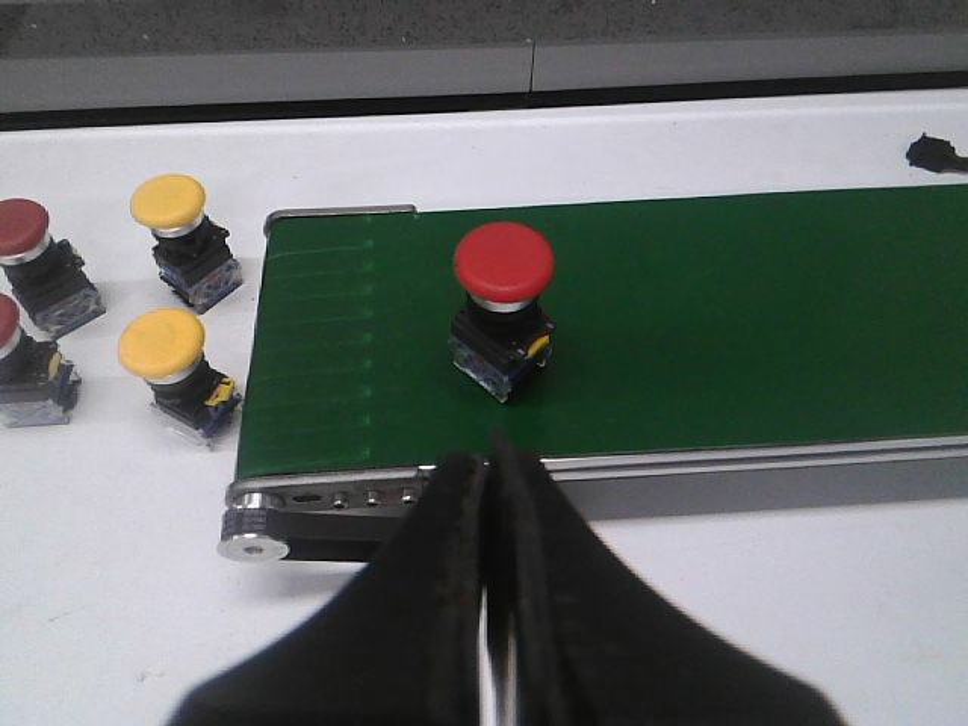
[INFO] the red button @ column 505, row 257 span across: 0.037 metres
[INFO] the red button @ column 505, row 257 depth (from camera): 0.282 metres
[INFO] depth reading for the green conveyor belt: 0.354 metres
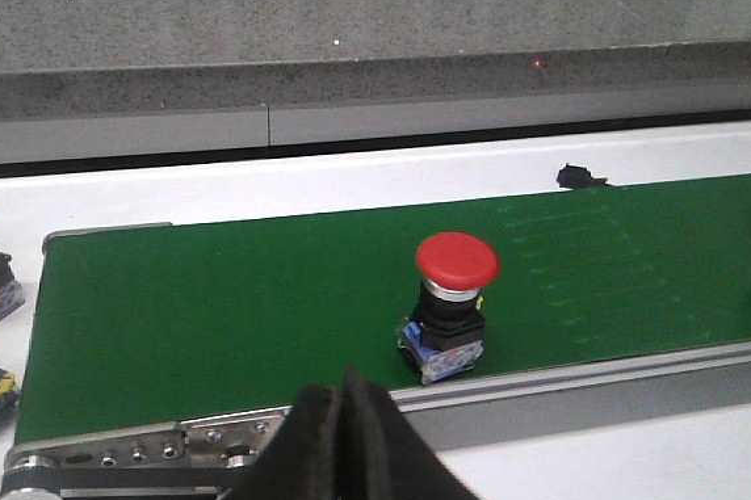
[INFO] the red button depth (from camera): 0.304 metres
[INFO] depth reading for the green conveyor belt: 0.363 metres
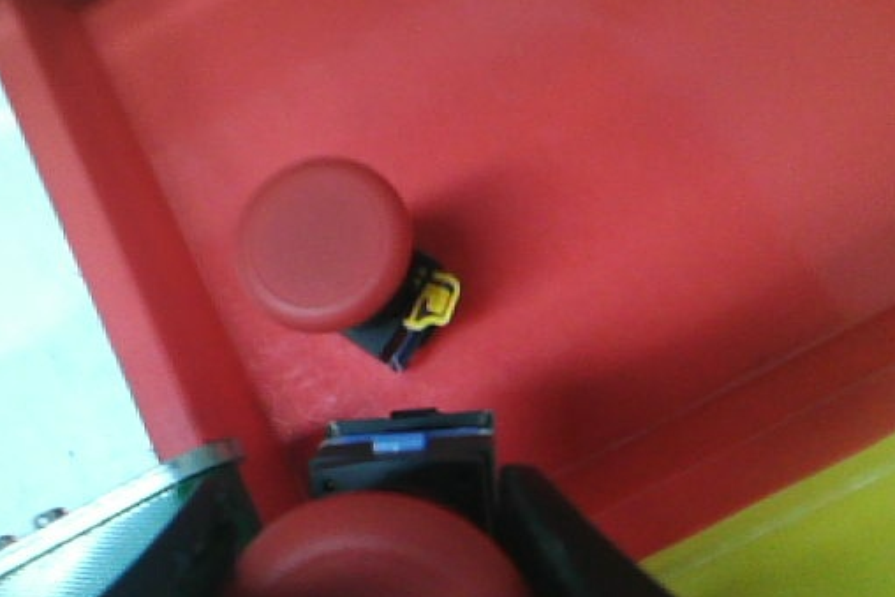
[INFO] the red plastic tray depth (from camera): 0.250 metres
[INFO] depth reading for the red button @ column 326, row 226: 0.185 metres
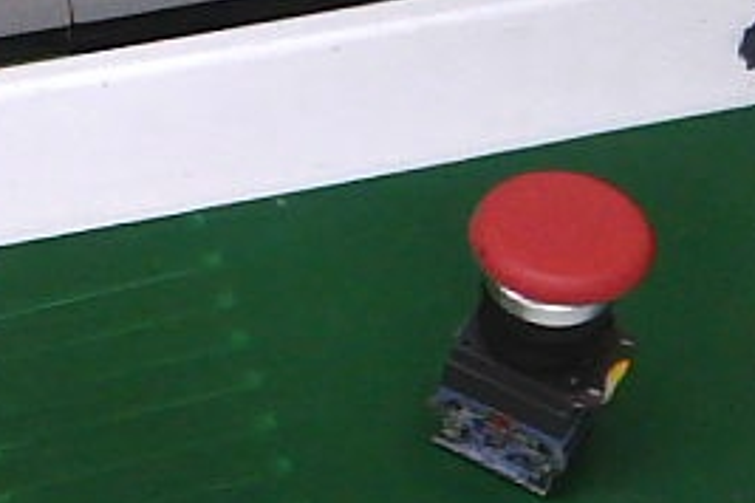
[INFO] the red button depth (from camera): 0.292 metres
